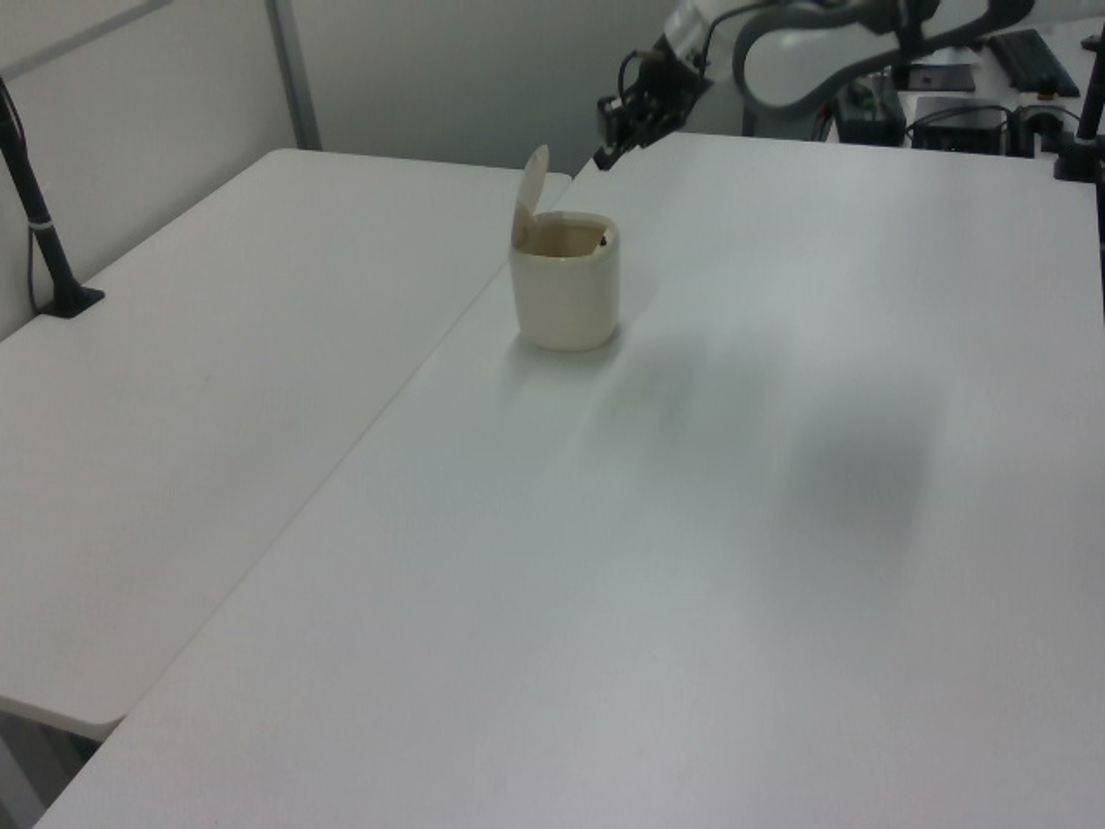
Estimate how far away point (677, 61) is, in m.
1.079
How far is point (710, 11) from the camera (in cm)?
103.0
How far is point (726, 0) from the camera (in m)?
1.019
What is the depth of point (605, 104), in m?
1.124
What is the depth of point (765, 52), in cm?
93.5
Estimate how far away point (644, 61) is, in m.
1.113
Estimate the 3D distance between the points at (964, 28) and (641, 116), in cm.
36.5
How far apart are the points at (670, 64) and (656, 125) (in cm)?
9.4
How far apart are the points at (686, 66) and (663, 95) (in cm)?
3.8
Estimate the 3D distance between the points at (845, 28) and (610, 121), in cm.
29.3
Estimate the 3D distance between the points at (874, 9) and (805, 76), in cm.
7.7
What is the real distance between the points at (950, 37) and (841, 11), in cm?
9.3
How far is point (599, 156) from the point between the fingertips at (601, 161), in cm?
1.6
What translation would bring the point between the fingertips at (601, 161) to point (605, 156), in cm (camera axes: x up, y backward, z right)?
0.1, 2.3, 0.3
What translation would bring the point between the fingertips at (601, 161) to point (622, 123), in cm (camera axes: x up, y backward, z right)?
2.9, 5.4, 2.0
